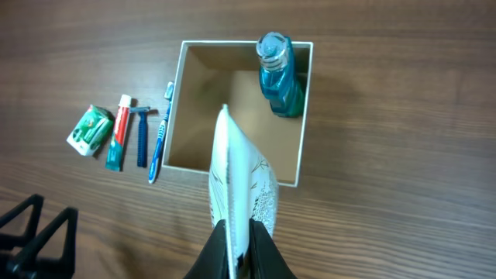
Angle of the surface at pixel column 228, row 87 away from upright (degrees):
89
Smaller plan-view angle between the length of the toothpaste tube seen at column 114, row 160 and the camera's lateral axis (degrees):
74
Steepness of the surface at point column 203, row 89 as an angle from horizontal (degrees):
84
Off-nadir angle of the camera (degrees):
15
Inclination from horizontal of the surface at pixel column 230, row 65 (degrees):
89
